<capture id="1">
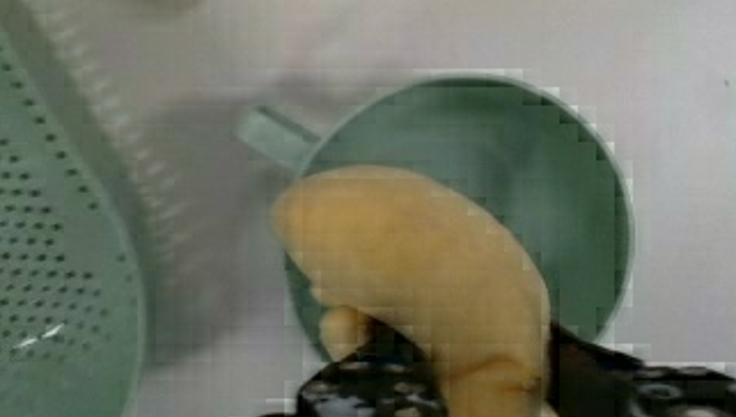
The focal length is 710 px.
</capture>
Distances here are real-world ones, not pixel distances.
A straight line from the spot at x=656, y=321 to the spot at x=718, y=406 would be 0.19 m long.
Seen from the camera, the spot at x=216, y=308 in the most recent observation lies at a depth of 0.30 m.
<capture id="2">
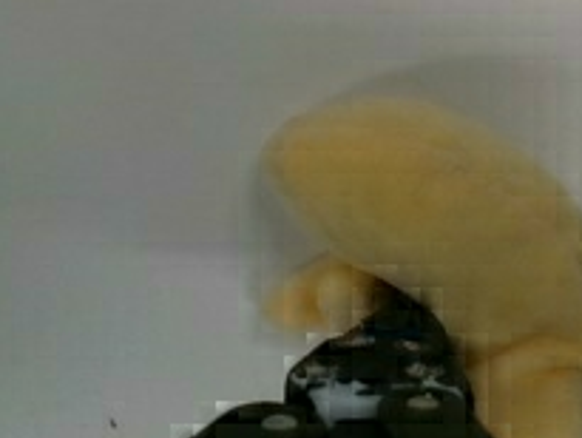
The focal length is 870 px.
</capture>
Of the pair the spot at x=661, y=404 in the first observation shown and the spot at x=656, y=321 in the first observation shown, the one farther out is the spot at x=656, y=321 in the first observation shown.
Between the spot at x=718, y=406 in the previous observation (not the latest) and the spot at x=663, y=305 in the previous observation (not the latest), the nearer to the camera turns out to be the spot at x=718, y=406 in the previous observation (not the latest).
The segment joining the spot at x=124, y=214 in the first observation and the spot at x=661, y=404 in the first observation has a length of 0.24 m.
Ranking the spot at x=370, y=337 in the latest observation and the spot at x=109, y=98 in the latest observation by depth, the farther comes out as the spot at x=109, y=98 in the latest observation.
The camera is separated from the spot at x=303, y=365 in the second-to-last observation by 0.30 m.
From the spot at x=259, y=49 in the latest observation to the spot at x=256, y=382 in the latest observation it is 0.07 m.
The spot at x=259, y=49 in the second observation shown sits 0.18 m from the camera.
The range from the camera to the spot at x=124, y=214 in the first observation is 0.30 m.
